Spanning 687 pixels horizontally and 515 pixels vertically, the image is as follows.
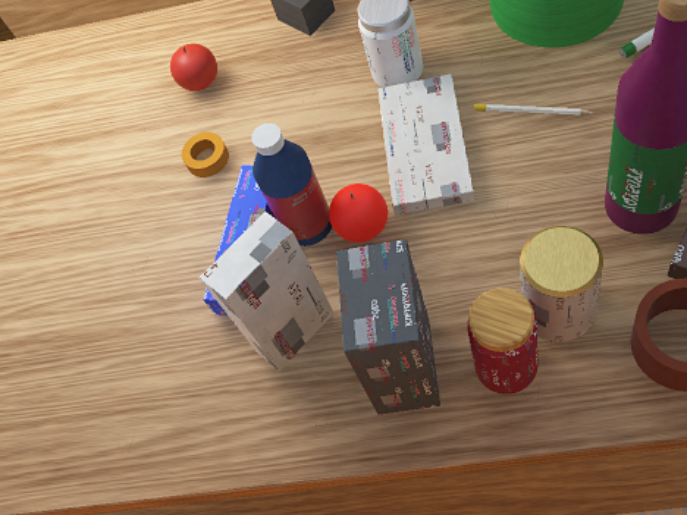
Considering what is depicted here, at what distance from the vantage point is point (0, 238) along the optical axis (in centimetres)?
105.1

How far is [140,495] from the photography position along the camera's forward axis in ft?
2.78

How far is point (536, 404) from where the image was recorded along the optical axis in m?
0.81

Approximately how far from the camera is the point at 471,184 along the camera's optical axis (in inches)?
36.28

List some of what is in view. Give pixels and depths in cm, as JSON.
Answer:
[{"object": "can", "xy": [561, 280], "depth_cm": 74.4}]

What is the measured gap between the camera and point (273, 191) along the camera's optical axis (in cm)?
85.5

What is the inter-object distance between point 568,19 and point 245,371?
21.61 inches

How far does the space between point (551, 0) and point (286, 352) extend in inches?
19.54

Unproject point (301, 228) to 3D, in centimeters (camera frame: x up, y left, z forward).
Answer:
(3.2, 4.6, 91.7)

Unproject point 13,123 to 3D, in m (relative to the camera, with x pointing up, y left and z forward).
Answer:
(0.182, 0.450, 1.145)

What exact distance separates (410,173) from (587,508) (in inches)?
34.16

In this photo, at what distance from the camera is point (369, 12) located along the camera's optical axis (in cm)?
95.0

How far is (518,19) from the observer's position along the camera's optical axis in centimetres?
99.7

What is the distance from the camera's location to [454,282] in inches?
35.01
